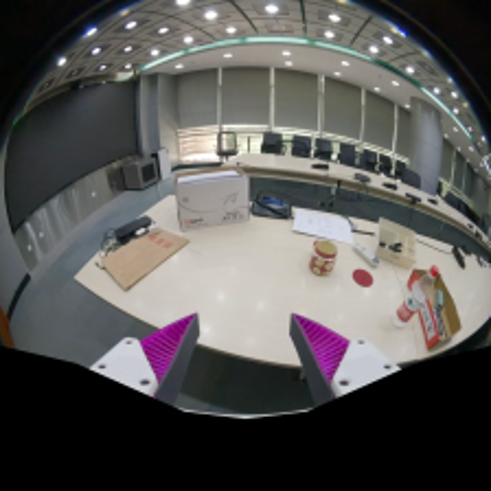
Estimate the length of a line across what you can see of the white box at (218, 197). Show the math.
Actual span ≈ 30.1 cm
Endpoints: (178, 203), (248, 194)
Span in pixels = sqrt((248 - 178)^2 + (203 - 194)^2) = 71 px
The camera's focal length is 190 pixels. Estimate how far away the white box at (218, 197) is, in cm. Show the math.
Distance = focal length * actual span / span in pixels = 190 * 30.1 / 71 = 80.5 cm
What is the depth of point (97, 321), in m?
1.14
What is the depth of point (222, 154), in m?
4.42
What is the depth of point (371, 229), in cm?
88.2
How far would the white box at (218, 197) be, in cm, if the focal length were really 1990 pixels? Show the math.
Distance = focal length * actual span / span in pixels = 1990 * 30.1 / 71 = 843.6 cm
